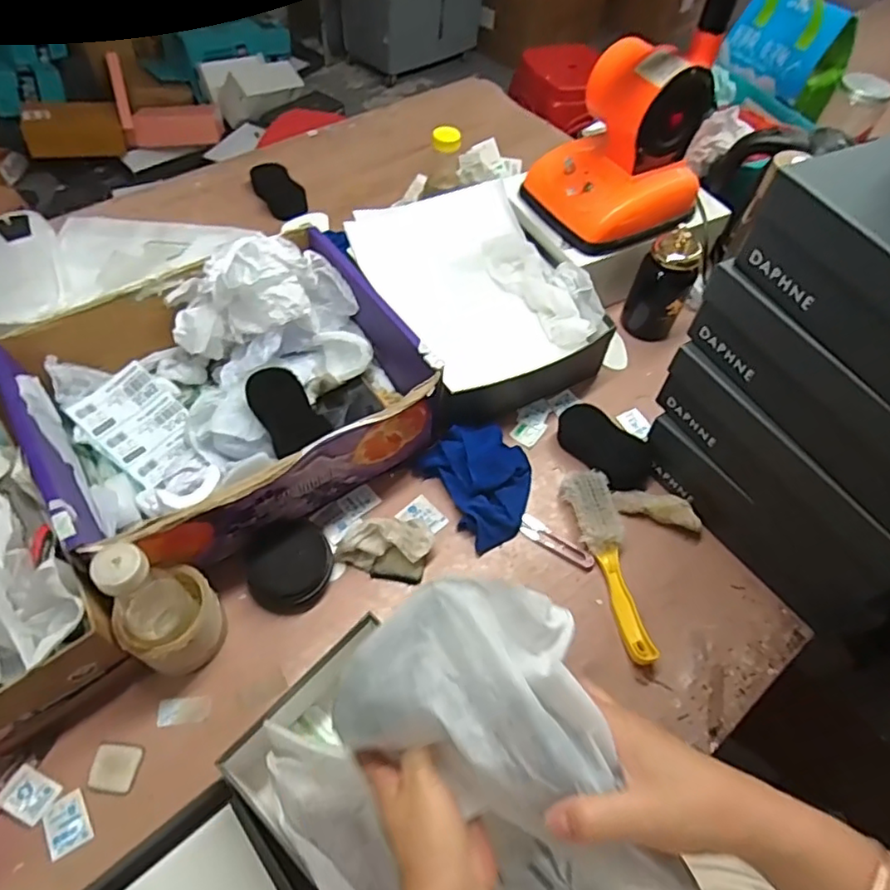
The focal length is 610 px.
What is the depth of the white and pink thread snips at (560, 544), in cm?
72.5
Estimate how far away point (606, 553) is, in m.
0.677
